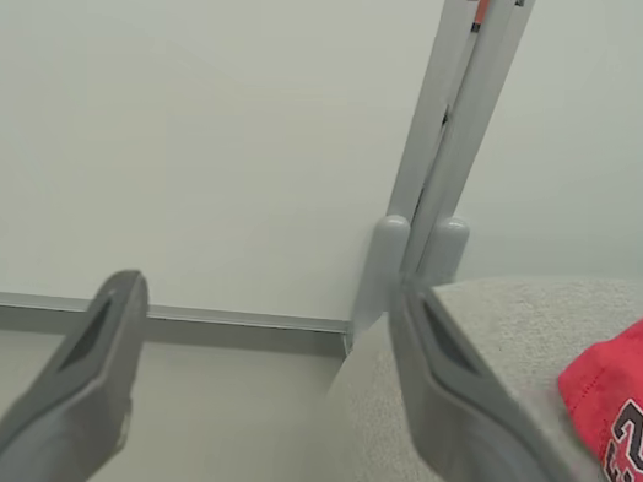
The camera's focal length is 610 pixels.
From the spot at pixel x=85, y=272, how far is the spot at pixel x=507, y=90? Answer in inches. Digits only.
19.4

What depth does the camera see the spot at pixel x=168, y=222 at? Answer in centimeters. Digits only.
64.6

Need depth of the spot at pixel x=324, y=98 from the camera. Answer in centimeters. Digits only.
59.3

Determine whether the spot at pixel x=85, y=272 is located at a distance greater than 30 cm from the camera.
Yes.

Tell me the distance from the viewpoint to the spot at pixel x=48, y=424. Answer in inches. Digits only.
2.9

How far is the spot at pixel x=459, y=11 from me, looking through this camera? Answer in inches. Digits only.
22.3

